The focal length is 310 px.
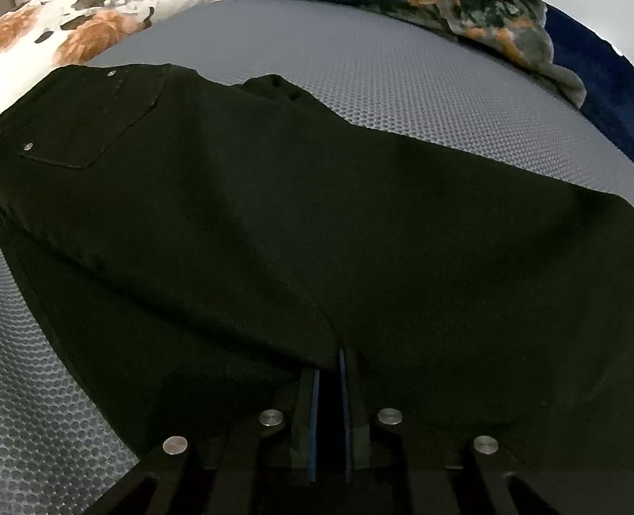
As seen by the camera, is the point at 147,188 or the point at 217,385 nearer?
the point at 217,385

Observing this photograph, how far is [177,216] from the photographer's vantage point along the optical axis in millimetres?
145

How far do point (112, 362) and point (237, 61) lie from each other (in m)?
0.283

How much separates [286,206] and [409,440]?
0.115 m

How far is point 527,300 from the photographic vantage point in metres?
0.125

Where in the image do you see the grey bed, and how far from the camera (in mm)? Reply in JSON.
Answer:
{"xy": [432, 100], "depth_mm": 230}

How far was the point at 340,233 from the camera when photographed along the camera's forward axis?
14.3cm

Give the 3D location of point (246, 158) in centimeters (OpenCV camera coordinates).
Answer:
(-3.9, -5.4, 16.2)

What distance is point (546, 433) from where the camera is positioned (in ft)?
0.305

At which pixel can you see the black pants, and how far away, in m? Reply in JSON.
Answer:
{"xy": [282, 237], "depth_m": 0.139}

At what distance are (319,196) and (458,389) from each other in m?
0.110

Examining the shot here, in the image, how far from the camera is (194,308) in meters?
0.120

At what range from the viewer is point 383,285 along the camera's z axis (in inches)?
5.11

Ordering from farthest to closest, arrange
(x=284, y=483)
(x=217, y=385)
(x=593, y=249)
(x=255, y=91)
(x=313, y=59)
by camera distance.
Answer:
(x=313, y=59) > (x=255, y=91) > (x=593, y=249) > (x=217, y=385) > (x=284, y=483)

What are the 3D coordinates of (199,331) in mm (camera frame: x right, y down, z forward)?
(-49, 30, 120)

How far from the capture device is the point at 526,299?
126 millimetres

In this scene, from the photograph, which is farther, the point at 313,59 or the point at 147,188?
the point at 313,59

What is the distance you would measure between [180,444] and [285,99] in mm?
205

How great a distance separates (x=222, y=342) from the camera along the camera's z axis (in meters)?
0.118
